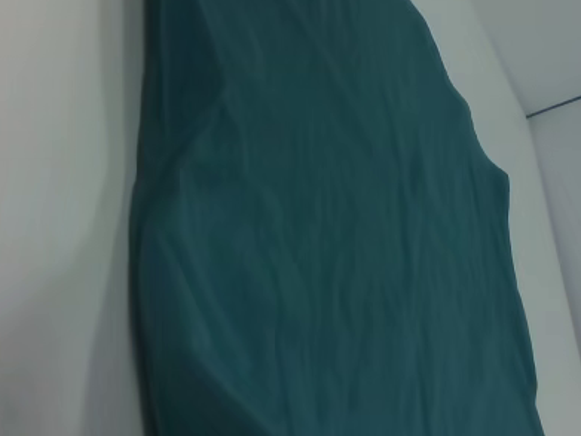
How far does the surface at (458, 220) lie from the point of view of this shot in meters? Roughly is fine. 0.67 m
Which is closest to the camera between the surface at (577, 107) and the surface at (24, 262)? The surface at (24, 262)
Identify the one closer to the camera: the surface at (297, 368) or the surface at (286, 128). The surface at (297, 368)
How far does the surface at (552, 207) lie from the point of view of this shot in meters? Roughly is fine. 1.16 m
